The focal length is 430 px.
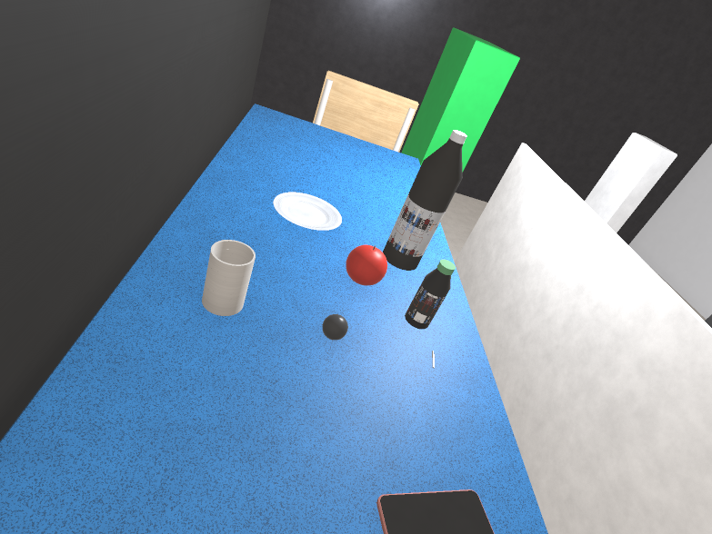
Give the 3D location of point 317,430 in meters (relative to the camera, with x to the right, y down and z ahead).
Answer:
(-0.051, 0.216, 0.570)

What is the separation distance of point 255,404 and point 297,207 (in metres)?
0.567

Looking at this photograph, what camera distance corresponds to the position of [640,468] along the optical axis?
0.845 meters

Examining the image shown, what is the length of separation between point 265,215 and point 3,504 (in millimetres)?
667

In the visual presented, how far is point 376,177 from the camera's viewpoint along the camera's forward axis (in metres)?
1.375

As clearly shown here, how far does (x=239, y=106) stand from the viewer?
1.363 m

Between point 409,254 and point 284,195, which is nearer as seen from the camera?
point 409,254

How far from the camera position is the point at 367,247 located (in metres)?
0.845

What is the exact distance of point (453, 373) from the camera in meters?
0.747

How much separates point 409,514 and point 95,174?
1.815 feet

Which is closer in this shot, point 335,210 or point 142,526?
point 142,526

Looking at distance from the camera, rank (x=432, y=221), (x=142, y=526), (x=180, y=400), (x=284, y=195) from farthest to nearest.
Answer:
(x=284, y=195), (x=432, y=221), (x=180, y=400), (x=142, y=526)

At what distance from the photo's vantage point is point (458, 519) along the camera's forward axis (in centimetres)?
52.6

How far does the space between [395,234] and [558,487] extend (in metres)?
0.724

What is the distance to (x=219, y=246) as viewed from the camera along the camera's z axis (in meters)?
0.662

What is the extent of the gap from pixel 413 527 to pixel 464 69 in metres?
2.128

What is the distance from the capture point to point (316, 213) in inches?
40.92

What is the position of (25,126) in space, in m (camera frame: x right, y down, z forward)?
(-0.281, -0.120, 0.366)

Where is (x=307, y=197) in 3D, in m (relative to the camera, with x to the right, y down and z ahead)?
(-0.121, -0.175, 1.075)

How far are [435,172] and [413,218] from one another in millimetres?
109

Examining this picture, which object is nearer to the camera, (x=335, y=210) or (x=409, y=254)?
(x=409, y=254)

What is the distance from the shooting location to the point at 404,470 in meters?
0.564

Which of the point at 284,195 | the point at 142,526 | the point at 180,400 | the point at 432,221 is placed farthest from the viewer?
the point at 284,195
